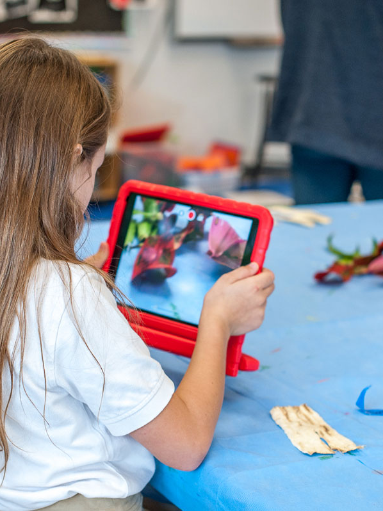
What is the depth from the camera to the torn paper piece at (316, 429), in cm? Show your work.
Edges: (270, 410), (362, 447)
Actual span across the view ~ 11.8 cm
Apparent span = sqrt((362 - 270)**2 + (447 - 410)**2) = 99 px
Focal length ~ 680 px
Depth = focal length * actual span / apparent span = 680 * 11.8 / 99 = 81.1 cm
